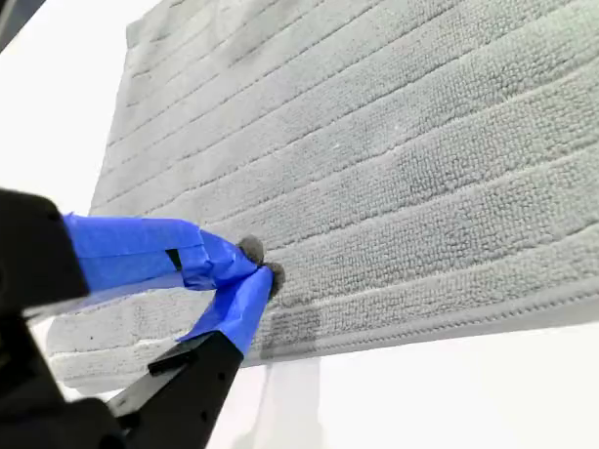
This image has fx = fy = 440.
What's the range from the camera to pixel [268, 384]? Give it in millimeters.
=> 162 millimeters.
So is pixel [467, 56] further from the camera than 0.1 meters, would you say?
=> Yes.
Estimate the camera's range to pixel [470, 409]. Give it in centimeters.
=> 12 centimeters.
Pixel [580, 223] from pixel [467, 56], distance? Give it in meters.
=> 0.07 meters.
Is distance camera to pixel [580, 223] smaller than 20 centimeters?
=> Yes.
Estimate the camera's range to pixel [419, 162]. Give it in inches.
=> 6 inches.
